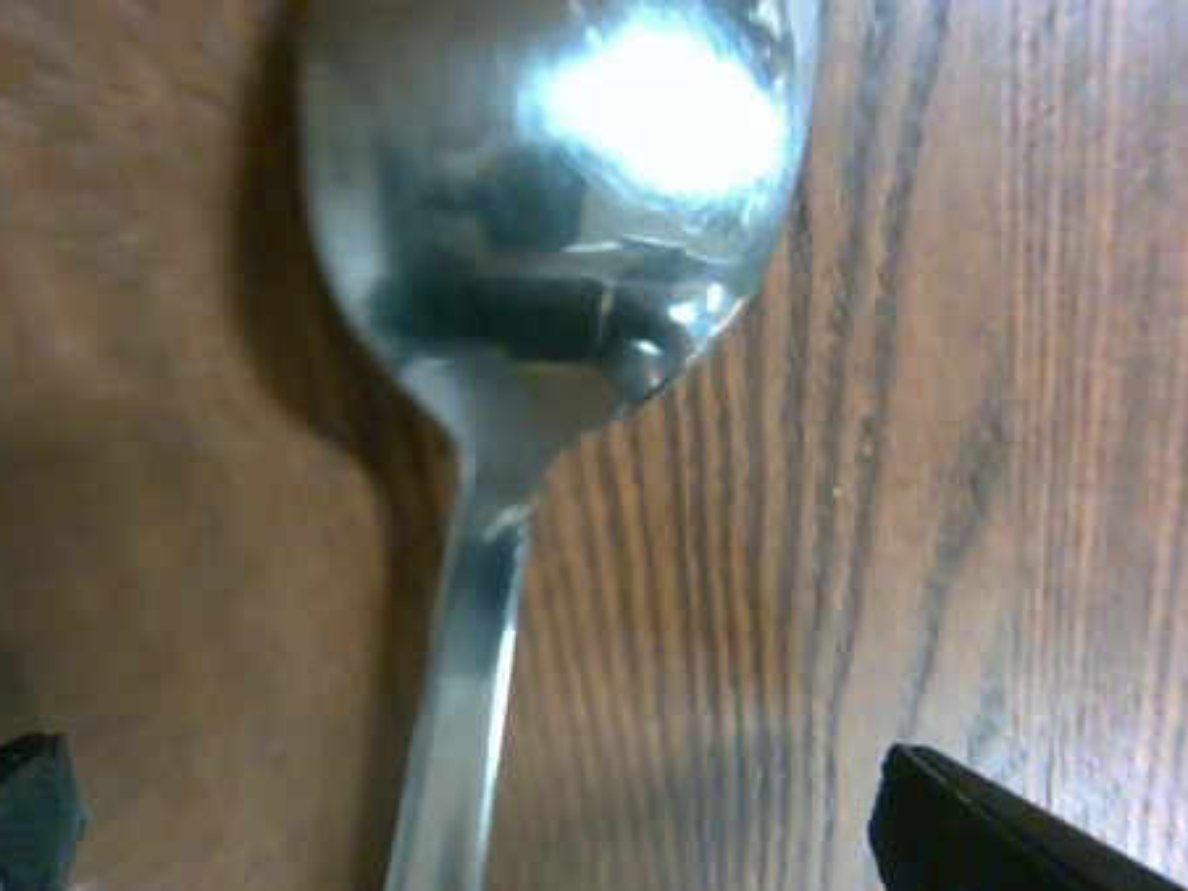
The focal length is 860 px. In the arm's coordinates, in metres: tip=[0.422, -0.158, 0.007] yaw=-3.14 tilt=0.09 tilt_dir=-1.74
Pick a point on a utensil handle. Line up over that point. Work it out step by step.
Utensil handle: at (437, 866)
Going straight down, the gripper lands at: (465, 740)
Offset right in the image ≈ -0.003 m
Offset up in the image ≈ -0.018 m
Image right, in the arm's axes = (cos(yaw), sin(yaw)) = (cos(-3.14), sin(-3.14)) = (-1.000, -0.002)
Image up, in the arm's axes = (-sin(yaw), cos(yaw)) = (0.002, -1.000)
Move = offset right × image right + offset up × image up = -0.003 × (-1.000, -0.002) + (-0.018) × (0.002, -1.000) = (0.003, 0.018) m
Goal = tip + move = (0.422, -0.158) + (0.003, 0.018) = (0.425, -0.140) m
Length of the move = √(0.003² + 0.018²) = 0.018 m
Lined up before the move (within 0.02 m)? 0.018 < 0.02, so yes
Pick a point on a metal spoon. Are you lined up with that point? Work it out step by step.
Metal spoon: at (555, 140)
Going straight down, the gripper lands at: (465, 740)
Offset right in the image ≈ 0.007 m
Offset up in the image ≈ 0.066 m
Image right, in the arm's axes = (cos(yaw), sin(yaw)) = (cos(-3.14), sin(-3.14)) = (-1.000, -0.002)
Image up, in the arm's axes = (-sin(yaw), cos(yaw)) = (0.002, -1.000)
Move = offset right × image right + offset up × image up = 0.007 × (-1.000, -0.002) + 0.066 × (0.002, -1.000) = (-0.007, -0.066) m
Goal = tip + move = (0.422, -0.158) + (-0.007, -0.066) = (0.415, -0.224) m
Length of the move = √((-0.007)² + (-0.066)²) = 0.066 m
Lined up (within 0.02 m)? 0.066 ≥ 0.02, so no
